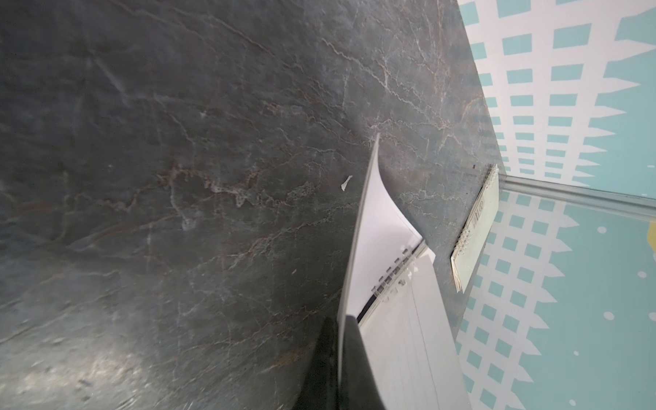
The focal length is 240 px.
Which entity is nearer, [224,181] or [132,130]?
[132,130]

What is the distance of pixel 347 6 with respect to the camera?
14.4cm

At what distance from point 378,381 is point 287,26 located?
21.3 centimetres

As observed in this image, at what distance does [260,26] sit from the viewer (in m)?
0.11

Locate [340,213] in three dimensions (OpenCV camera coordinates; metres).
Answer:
(0.010, 0.006, 0.185)

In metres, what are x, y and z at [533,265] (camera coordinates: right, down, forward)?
(0.526, 0.144, 0.613)

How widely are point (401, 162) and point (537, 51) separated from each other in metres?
0.25

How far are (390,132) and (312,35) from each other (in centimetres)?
10.2

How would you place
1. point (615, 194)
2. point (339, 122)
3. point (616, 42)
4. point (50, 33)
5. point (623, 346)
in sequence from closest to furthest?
point (50, 33), point (339, 122), point (616, 42), point (623, 346), point (615, 194)

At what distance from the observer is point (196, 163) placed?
109 millimetres

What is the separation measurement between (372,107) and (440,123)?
0.13 metres

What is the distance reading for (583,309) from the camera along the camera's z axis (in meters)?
0.54

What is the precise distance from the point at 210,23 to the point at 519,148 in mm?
627

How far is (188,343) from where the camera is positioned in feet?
0.42

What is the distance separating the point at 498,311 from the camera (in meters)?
0.64

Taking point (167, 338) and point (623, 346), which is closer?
point (167, 338)

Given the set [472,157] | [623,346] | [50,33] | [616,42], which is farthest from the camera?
[623,346]

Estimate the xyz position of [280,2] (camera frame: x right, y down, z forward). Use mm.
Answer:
(-23, -93, 116)

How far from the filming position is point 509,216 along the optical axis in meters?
0.67

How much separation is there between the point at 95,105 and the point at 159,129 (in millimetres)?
19

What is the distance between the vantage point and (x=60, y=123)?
79mm

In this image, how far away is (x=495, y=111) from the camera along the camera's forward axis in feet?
1.41

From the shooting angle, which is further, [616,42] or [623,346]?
[623,346]
